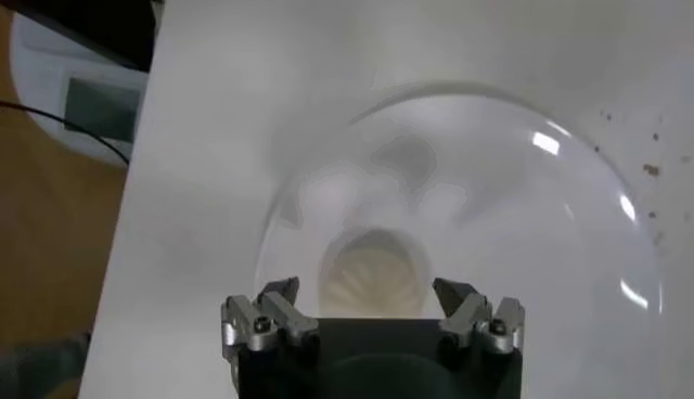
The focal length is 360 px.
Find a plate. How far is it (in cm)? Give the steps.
Position in the image: (453, 175)
Endpoints: (302, 167), (662, 305)
Size in pixels = √((662 − 302)² + (305 − 167)²) = 386 px
Real size ≈ 31.9 cm
Depth = focal length × real size ÷ size in pixels = 360 × 31.9 ÷ 386 = 29.8 cm
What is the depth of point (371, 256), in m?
0.294
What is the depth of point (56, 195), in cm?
106.3
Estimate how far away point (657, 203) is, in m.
0.313
